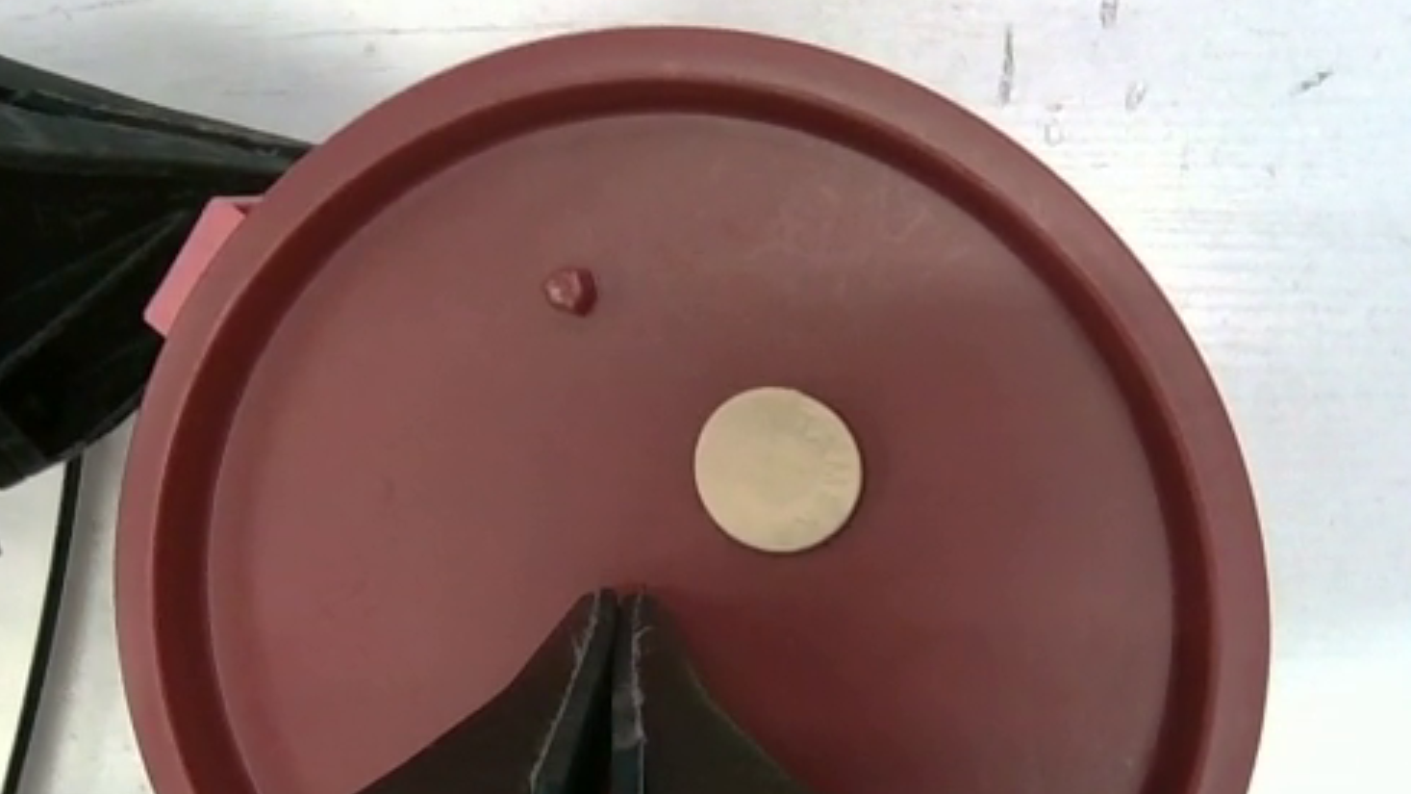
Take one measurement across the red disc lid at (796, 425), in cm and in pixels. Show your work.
Physical size ≈ 13.5 cm
Edge pixels: (142, 410), (1230, 436)
Size in pixels = sqrt((1230 - 142)^2 + (436 - 410)^2) = 1088 px
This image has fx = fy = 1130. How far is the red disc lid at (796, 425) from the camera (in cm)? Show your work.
Depth = focal length * physical size / size in pixels = 1130 * 13.5 / 1088 = 14.0 cm
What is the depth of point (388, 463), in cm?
15.3
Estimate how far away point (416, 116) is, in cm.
13.8
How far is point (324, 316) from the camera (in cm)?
15.3
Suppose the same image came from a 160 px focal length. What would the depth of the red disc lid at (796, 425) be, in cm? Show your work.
Depth = focal length * physical size / size in pixels = 160 * 13.5 / 1088 = 2.0 cm
